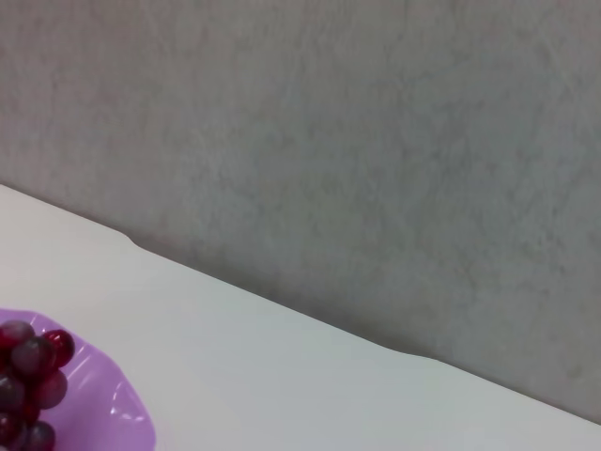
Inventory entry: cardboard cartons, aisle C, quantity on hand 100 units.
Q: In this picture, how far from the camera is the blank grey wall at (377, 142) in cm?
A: Estimated at 58.5 centimetres.
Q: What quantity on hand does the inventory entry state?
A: 100 units
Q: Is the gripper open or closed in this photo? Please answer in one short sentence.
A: No gripper is visible in the photo, so its state cannot be determined.
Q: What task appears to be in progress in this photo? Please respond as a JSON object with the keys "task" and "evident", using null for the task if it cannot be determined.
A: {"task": null, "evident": false}
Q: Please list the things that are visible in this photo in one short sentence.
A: The photo shows dark red grapes in a purple dish, a white surface, and a mottled grey surface behind it.
